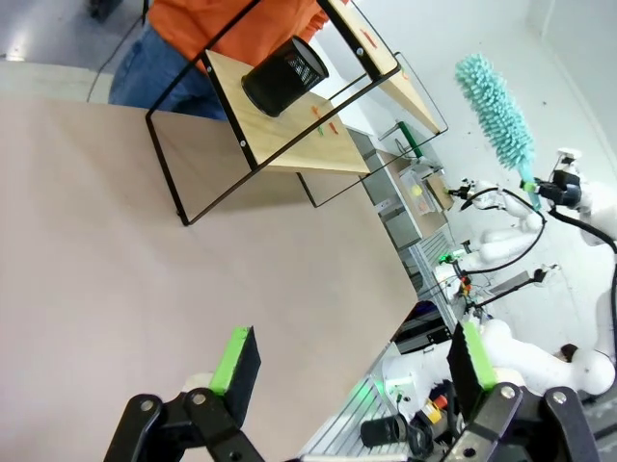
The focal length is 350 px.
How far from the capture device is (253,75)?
455 mm

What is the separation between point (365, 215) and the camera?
1107 millimetres

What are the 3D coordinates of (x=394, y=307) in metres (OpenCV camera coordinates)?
(0.246, 0.203, 0.958)

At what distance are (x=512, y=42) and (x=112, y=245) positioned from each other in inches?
169.53

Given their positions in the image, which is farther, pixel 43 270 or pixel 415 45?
pixel 415 45

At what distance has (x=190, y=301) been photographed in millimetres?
445

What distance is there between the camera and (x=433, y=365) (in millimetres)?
897

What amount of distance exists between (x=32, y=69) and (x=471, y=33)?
3.747 m

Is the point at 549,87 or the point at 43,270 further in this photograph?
the point at 549,87

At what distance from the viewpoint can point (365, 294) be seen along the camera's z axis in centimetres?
85.6

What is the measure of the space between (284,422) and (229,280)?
9.16 inches

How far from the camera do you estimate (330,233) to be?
849mm

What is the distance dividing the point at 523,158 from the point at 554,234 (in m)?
3.298

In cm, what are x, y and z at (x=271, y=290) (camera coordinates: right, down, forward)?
(-6.3, 9.2, 58.8)

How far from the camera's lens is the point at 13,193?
0.290m

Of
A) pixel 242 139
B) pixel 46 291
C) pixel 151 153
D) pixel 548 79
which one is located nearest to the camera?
pixel 46 291

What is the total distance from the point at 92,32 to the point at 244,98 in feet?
5.909

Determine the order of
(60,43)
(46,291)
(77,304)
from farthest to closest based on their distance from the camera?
(60,43) → (77,304) → (46,291)

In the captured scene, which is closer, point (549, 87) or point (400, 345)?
point (400, 345)

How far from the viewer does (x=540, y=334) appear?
10.775ft

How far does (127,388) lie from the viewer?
0.318m

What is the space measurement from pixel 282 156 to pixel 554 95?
3.930 metres

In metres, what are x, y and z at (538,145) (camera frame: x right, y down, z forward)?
(2.498, -0.983, 3.123)
